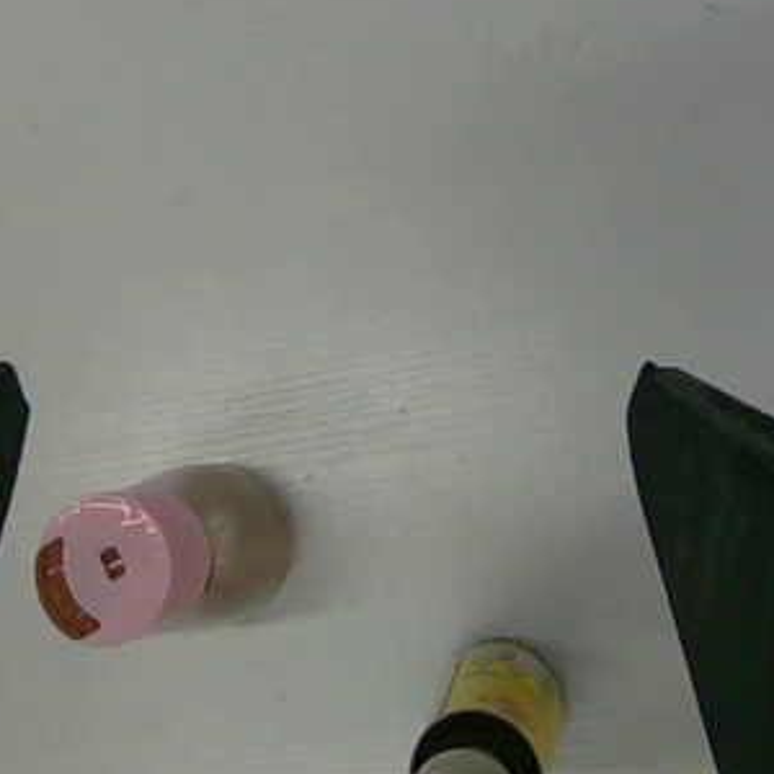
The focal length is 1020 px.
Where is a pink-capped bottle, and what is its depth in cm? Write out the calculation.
Location: (187, 545)
Edge pixels: (149, 481), (178, 625)
Size in the image = √((178 - 149)² + (625 - 481)²) = 147 px
Actual size ≈ 4.6 cm
Distance from the camera = focal length × actual size / size in the image = 1020 × 4.6 / 147 = 31.9 cm
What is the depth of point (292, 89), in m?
0.45
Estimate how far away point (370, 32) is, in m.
0.44
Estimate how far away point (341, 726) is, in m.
0.39
